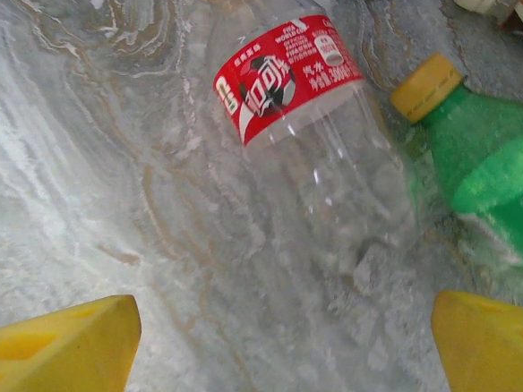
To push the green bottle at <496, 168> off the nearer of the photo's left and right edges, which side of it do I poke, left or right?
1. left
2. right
1
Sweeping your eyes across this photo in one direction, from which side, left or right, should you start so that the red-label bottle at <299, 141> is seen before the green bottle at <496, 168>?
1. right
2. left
2
